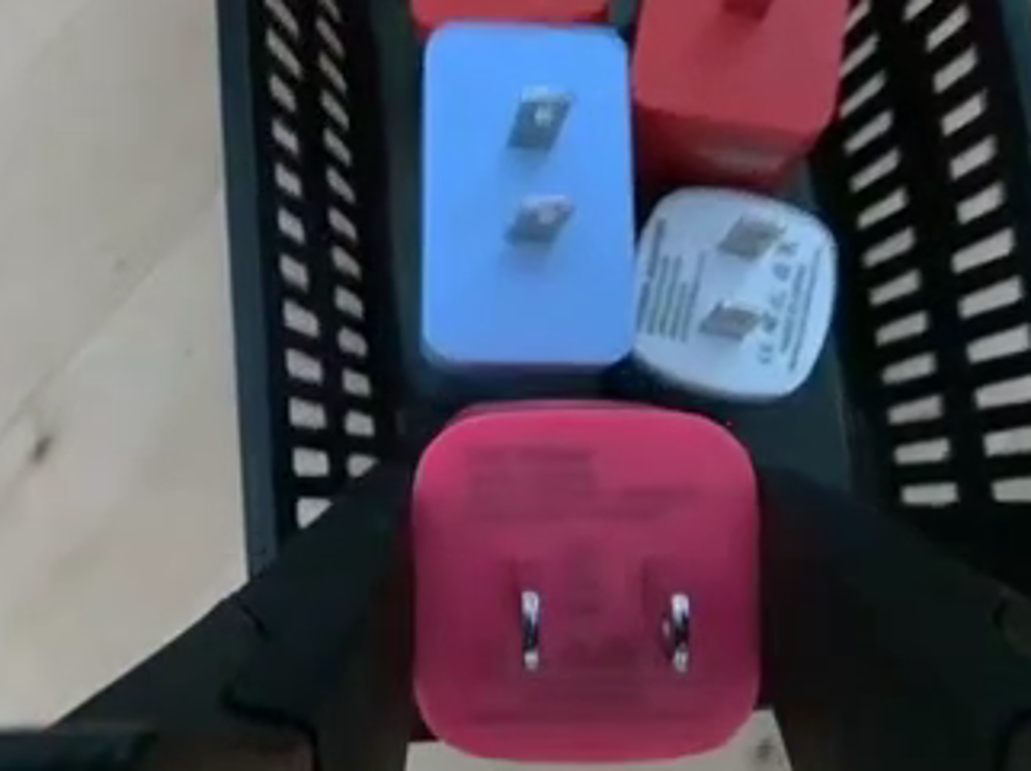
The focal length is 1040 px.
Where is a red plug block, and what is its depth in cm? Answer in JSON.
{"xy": [581, 580], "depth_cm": 9.4}
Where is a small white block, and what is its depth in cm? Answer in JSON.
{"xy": [731, 308], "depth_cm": 14.2}
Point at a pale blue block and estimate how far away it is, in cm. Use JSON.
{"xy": [523, 199], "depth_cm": 12.8}
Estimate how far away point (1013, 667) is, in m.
0.064
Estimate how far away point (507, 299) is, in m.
0.127
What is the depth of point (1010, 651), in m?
0.066
